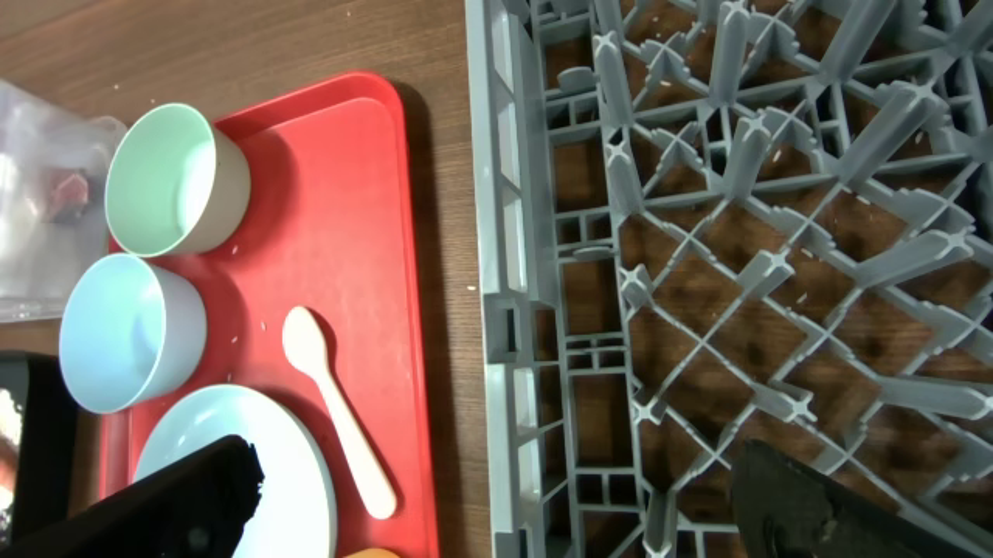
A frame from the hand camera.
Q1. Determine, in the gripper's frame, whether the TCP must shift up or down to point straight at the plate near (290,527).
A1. Move the gripper down.

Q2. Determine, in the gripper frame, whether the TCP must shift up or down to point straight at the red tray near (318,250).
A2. The gripper should go down.

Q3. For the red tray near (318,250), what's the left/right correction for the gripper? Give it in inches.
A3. Looks like 5.0 in left.

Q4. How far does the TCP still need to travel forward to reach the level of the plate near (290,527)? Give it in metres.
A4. 0.163 m from the fingertips.

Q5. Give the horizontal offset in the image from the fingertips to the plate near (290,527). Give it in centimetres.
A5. Estimate: 13.6 cm left.

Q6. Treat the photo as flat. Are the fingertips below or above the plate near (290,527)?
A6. The fingertips appear above the plate near (290,527) in the photo.

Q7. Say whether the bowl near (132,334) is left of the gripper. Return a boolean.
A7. true

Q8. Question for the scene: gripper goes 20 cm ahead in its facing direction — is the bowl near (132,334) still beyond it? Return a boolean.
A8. true

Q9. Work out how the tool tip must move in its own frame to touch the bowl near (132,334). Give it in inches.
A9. Move the gripper 12.0 in left, 5.8 in down and 11.4 in forward.

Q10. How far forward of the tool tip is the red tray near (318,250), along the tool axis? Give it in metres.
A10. Estimated 0.270 m.

